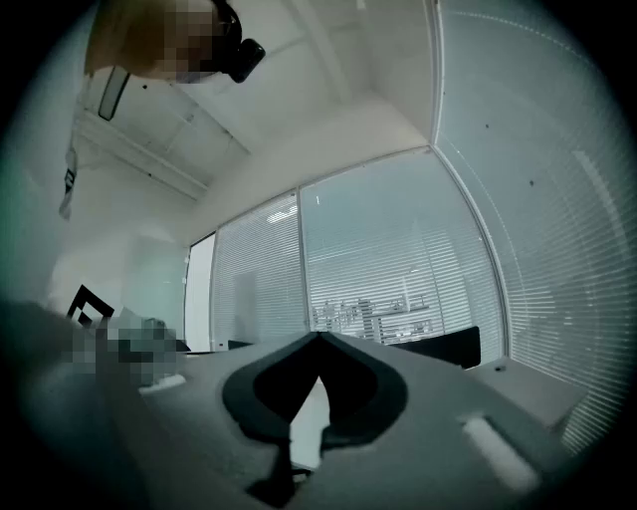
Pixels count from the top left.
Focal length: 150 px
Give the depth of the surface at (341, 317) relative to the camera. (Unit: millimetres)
The surface at (341, 317) sits about 875 mm away.

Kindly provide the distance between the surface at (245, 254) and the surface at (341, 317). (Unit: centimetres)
The distance is about 106.7 cm.

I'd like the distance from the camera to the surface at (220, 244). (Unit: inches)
The camera is 64.0 in from the surface at (220, 244).

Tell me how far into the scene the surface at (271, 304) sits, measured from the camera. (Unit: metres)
Maybe 1.102 m.

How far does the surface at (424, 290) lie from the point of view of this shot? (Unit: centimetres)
About 73.3 cm from the camera.

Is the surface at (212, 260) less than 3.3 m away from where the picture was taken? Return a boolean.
True

